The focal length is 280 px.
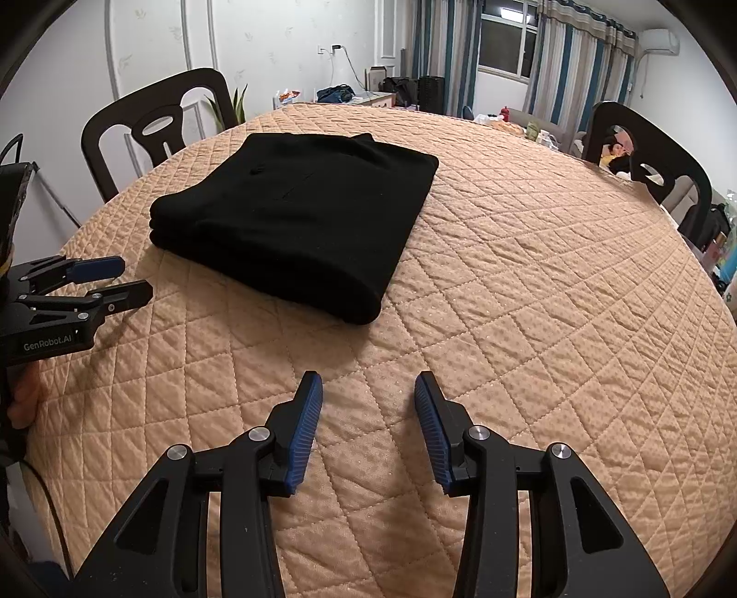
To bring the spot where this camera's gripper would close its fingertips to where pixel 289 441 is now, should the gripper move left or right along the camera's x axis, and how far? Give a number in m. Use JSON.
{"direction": "left", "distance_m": 0.023}

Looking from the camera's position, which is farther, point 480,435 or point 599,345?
point 599,345

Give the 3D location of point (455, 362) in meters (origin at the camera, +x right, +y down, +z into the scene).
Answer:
(0.044, 0.026, 0.134)

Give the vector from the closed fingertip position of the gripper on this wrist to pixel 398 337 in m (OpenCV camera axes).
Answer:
(0.016, -0.022, 0.014)

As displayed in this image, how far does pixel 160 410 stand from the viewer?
113 millimetres

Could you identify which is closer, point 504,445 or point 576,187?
point 504,445

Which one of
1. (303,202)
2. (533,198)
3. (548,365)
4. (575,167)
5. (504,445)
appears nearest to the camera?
(504,445)

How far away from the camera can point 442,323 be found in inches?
5.84

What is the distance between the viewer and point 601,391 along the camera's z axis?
0.377 ft

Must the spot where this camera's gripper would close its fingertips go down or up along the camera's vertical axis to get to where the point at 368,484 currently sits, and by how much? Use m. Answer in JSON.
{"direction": "down", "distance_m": 0.034}

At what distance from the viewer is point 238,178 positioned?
0.207m

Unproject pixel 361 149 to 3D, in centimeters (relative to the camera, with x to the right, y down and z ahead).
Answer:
(-0.3, -14.4, 22.8)

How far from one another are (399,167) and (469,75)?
4.169 meters

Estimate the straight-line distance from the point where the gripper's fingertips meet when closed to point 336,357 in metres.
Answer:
0.021

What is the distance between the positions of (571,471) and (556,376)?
0.085 meters

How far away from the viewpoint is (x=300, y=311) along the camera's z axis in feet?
0.505

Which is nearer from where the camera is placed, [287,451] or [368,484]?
[287,451]

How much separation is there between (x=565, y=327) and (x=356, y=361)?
0.129 metres

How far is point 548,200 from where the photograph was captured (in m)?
0.246

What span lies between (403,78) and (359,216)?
3.785 meters

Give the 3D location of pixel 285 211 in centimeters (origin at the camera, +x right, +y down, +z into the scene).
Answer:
(-4.8, -5.9, 16.1)

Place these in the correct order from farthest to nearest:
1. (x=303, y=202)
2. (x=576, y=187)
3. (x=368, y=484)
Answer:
(x=576, y=187), (x=303, y=202), (x=368, y=484)

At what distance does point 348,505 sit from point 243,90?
198.4 cm

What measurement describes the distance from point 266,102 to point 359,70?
146.0cm

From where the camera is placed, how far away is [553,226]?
0.702ft

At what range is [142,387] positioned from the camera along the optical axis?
0.119 m

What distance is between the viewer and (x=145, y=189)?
28.8 cm
